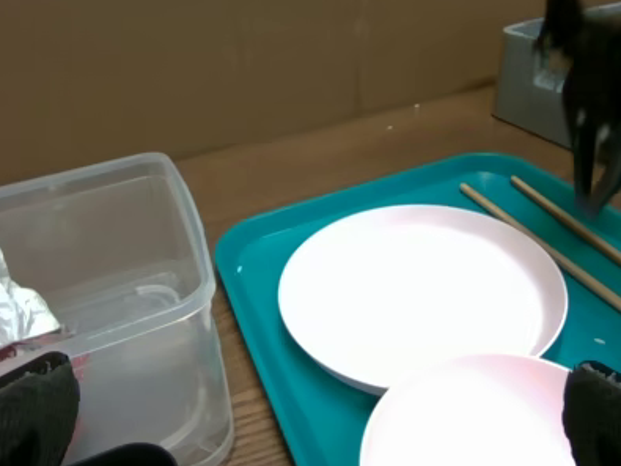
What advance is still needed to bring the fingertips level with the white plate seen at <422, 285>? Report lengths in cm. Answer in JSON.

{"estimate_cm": 23}

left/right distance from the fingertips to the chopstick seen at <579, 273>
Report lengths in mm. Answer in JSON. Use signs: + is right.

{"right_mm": 177}

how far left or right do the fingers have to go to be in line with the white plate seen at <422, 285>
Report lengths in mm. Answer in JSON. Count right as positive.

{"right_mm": 70}

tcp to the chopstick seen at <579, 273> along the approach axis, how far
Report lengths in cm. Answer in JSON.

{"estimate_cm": 22}

